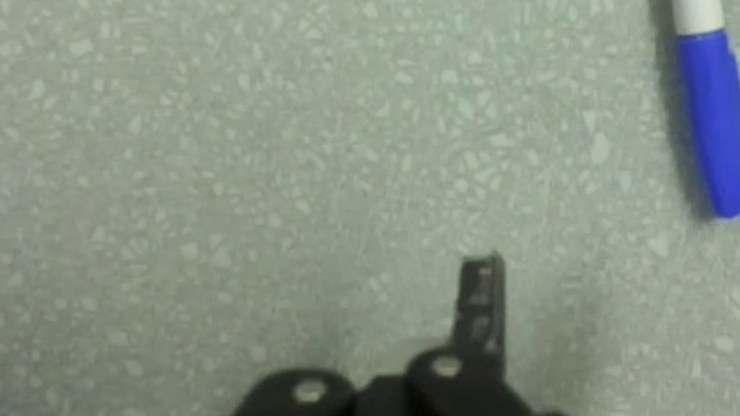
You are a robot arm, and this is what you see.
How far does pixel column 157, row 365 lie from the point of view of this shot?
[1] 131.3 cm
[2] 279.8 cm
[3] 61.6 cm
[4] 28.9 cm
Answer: [4] 28.9 cm
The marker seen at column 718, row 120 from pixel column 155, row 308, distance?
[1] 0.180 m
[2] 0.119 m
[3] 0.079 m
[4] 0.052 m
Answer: [1] 0.180 m
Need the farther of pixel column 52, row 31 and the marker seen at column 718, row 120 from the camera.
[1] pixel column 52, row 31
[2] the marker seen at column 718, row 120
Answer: [1] pixel column 52, row 31
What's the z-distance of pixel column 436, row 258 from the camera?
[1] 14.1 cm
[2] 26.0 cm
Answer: [2] 26.0 cm
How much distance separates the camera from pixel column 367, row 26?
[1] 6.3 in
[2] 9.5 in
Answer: [2] 9.5 in
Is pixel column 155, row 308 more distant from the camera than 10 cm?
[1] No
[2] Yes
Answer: [2] Yes
